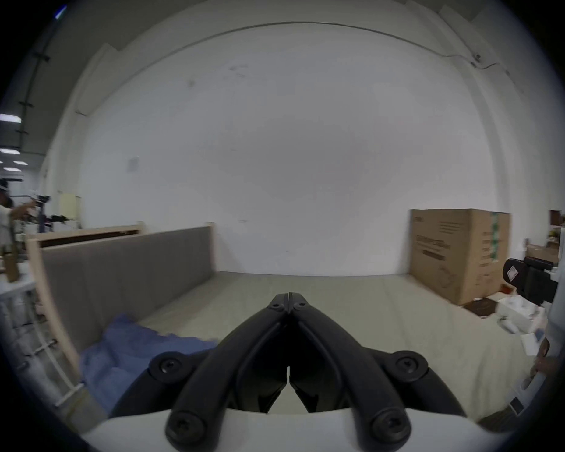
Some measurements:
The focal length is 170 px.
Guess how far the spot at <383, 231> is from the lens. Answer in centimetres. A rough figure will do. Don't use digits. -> one hundred thirteen centimetres
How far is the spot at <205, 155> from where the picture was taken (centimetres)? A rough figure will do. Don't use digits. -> one hundred twenty-eight centimetres
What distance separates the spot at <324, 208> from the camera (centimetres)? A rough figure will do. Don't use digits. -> one hundred nineteen centimetres
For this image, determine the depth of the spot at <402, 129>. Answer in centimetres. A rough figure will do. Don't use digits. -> one hundred four centimetres
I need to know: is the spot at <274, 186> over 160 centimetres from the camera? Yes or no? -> no
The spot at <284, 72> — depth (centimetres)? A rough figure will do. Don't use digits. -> one hundred fourteen centimetres
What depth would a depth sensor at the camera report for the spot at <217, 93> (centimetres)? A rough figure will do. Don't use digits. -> one hundred twenty-three centimetres
